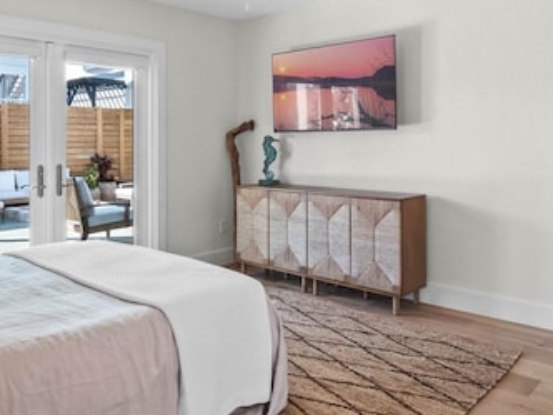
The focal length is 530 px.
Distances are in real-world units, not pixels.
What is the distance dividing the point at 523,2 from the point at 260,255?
9.31 feet

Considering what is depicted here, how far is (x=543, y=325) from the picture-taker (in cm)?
363

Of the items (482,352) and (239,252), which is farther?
(239,252)

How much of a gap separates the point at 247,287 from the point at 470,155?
2251mm

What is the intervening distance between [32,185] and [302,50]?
8.14 feet

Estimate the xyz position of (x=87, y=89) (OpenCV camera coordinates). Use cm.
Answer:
(-155, -98, 418)

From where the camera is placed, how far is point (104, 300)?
2.16m

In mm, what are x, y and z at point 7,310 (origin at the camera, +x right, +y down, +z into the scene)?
(-1028, 384, 2052)

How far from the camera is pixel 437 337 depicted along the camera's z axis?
3482 mm

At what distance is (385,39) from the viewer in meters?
3.99

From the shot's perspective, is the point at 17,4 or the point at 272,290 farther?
the point at 272,290

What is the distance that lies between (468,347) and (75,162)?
123 inches

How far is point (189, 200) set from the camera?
4.98 m

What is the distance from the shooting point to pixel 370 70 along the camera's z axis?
413cm

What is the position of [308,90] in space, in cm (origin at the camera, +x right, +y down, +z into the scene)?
(28, -104, 455)

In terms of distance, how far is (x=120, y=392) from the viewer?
1.89 meters

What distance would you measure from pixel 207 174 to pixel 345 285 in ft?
5.83

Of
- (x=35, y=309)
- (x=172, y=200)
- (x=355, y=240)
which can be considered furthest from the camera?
(x=172, y=200)

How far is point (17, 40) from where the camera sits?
3669mm

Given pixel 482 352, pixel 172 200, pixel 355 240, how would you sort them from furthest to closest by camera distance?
pixel 172 200
pixel 355 240
pixel 482 352

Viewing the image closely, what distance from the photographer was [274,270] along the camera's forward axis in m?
4.88

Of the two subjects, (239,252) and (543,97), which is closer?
(543,97)

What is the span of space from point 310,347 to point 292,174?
202cm
